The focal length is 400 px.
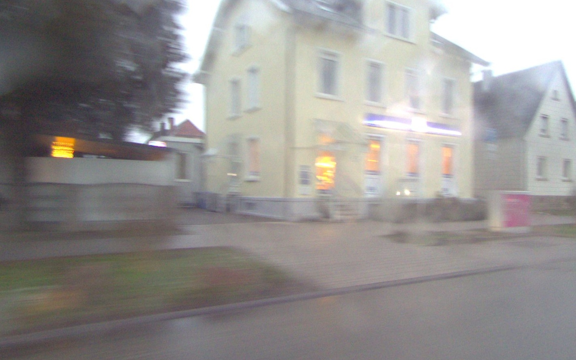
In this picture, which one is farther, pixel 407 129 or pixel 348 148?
pixel 407 129

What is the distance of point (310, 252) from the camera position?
912cm

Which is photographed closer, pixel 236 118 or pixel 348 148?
pixel 348 148

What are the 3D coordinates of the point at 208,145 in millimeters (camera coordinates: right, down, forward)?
(-5173, -2159, 25972)

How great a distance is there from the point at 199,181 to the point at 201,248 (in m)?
18.8

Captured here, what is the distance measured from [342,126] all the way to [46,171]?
11904 mm

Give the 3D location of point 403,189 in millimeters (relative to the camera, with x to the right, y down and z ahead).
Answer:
(5129, 416, 17720)

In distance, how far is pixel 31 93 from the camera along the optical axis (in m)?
11.0

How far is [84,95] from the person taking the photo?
13084 millimetres

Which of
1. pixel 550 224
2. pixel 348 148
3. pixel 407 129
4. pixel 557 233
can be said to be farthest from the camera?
pixel 407 129

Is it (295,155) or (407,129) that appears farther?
(407,129)

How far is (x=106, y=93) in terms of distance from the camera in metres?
13.0

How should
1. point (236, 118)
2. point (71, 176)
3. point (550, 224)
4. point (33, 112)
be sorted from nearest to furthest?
point (33, 112)
point (71, 176)
point (550, 224)
point (236, 118)

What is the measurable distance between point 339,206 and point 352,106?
15.6 ft

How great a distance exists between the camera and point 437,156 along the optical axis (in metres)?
21.7

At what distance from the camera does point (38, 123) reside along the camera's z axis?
36.4ft

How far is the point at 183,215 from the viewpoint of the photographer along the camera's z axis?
22.3 feet

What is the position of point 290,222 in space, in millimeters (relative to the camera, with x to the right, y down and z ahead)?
(90, 1566, 15281)

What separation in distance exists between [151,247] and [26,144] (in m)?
6.21

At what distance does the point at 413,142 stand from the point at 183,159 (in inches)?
686

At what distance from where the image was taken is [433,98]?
21.6m

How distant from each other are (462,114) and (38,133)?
20675 mm

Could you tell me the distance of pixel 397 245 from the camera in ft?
33.9
